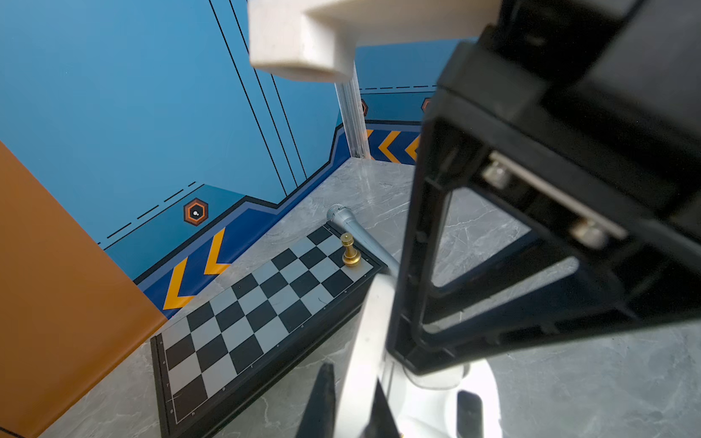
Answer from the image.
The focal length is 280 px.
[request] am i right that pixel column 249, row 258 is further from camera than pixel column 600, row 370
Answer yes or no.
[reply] Yes
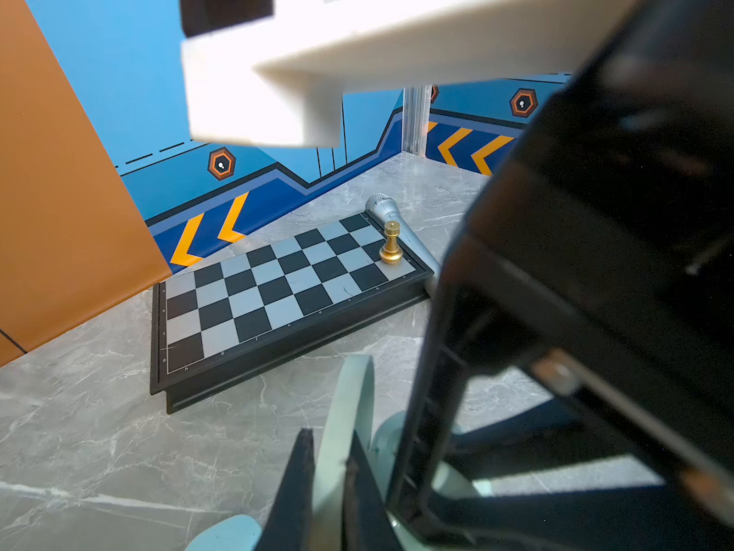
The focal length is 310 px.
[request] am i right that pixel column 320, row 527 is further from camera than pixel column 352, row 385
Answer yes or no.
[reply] No
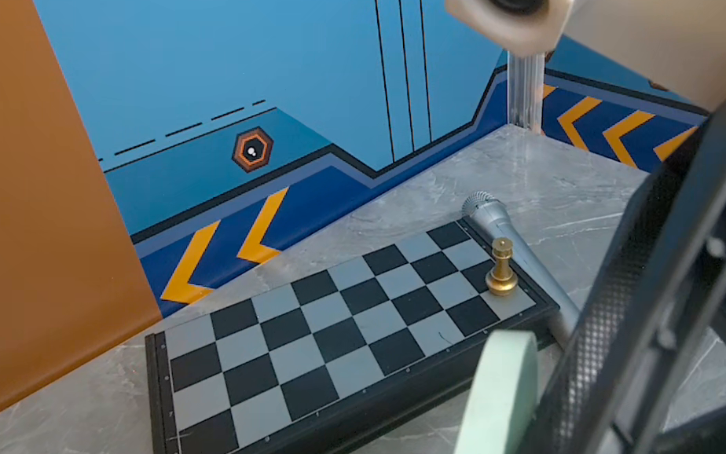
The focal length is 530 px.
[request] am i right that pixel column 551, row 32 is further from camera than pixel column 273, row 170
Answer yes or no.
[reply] No
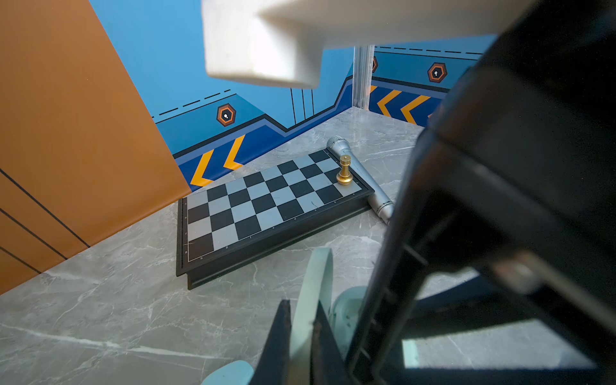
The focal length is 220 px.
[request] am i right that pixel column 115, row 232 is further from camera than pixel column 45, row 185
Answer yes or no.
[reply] Yes
